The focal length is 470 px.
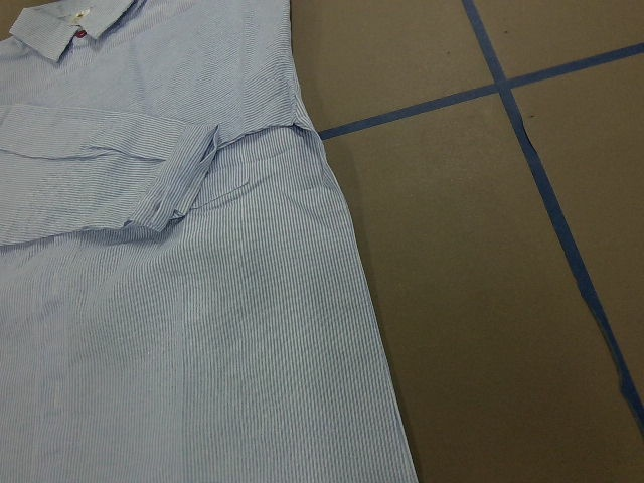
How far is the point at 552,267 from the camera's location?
0.335 metres

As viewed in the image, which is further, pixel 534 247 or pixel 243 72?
pixel 243 72

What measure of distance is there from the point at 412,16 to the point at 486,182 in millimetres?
197

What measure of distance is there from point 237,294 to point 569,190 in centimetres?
26.9

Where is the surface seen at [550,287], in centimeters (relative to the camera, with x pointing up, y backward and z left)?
(-3.4, -33.0, -16.2)

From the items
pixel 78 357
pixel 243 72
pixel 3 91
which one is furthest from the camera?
pixel 3 91

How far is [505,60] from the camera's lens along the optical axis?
16.22 inches

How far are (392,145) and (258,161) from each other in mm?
123

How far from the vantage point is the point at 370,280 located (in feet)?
1.187

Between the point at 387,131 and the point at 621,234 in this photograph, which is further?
the point at 387,131

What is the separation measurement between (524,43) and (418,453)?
1.161 ft

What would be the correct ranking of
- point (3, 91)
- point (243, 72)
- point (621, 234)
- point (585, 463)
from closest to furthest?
point (585, 463) < point (621, 234) < point (243, 72) < point (3, 91)

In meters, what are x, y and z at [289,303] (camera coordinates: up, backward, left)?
(-0.050, -0.367, 0.027)

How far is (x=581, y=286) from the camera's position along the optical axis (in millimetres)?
326

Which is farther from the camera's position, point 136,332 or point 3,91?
point 3,91

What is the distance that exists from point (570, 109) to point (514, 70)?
0.194 feet

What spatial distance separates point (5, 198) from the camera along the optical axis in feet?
1.561

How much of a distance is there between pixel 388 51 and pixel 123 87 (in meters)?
0.287

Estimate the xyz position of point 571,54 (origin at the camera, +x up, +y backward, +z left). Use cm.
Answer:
(15.9, -39.9, -21.3)

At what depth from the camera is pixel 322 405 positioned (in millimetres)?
331

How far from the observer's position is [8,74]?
0.559m

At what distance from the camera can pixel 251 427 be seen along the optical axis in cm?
33.6

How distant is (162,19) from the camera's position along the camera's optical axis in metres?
0.535
